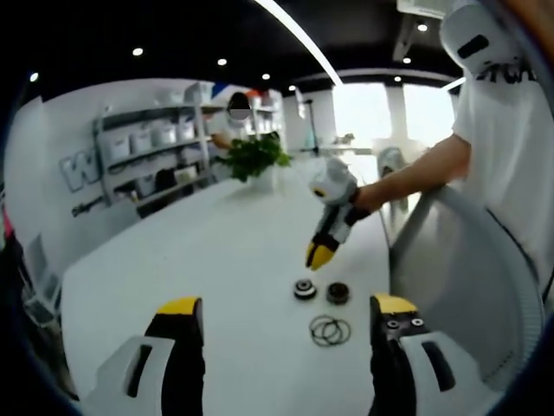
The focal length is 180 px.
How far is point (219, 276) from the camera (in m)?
0.38
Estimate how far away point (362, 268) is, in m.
0.35
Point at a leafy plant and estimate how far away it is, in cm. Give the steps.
Position in the image: (251, 156)
Opposite edges: (226, 165), (280, 146)
Apparent size = sqrt((280 - 226)^2 + (165 - 146)^2) = 57 px
True size: about 29.7 cm
Depth = focal length * true size / apparent size = 180 * 29.7 / 57 = 93.8 cm
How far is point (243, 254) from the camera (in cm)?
45.9
